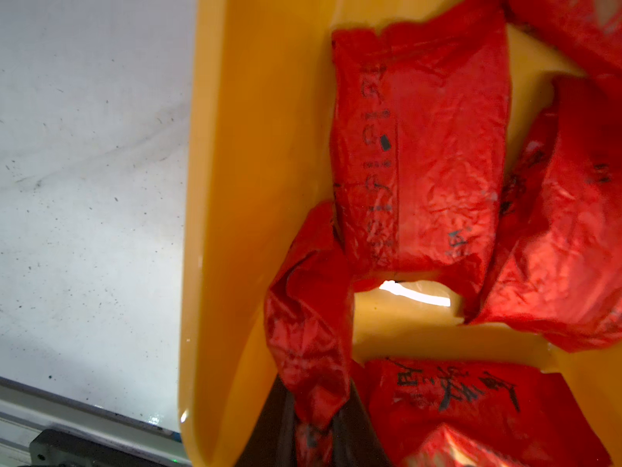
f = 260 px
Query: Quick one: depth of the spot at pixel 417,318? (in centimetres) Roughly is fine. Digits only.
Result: 13
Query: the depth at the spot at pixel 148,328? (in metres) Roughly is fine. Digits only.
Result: 0.16
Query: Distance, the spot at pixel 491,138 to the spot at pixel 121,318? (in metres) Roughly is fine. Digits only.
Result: 0.20
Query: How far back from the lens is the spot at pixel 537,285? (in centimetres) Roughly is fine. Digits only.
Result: 9
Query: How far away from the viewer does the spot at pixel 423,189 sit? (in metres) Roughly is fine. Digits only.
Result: 0.09
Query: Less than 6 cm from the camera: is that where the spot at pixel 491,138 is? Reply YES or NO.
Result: NO
